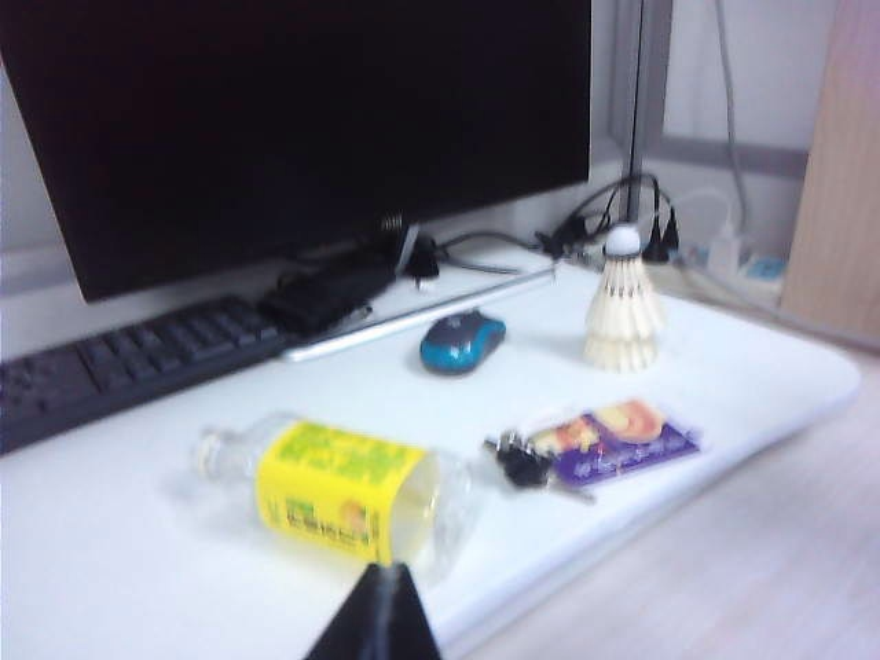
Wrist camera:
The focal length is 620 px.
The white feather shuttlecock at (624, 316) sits 431 millimeters from the gripper's fingertips.
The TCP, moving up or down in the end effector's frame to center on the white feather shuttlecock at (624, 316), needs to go 151 millimeters down.
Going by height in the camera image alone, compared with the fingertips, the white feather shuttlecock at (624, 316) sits higher.
